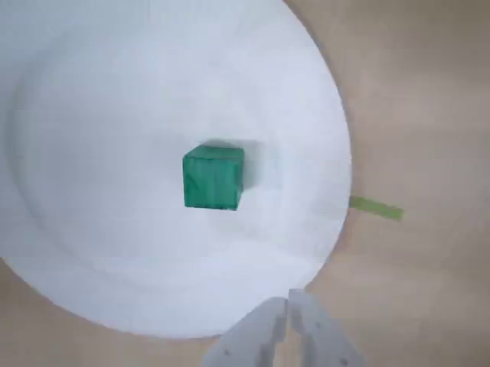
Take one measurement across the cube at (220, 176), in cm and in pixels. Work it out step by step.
Actual span ≈ 2.1 cm
Endpoints: (183, 175), (243, 178)
Span in the image = √((243 - 183)² + (178 - 175)²) = 60 px
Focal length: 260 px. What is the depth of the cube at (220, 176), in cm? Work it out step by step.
Distance = focal length × actual span / span in the image = 260 × 2.1 / 60 = 9.1 cm
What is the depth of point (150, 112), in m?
0.11
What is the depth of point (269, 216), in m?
0.12
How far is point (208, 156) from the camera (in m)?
0.10
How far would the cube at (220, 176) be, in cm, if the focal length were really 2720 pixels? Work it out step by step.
Distance = focal length × actual span / span in the image = 2720 × 2.1 / 60 = 95.2 cm
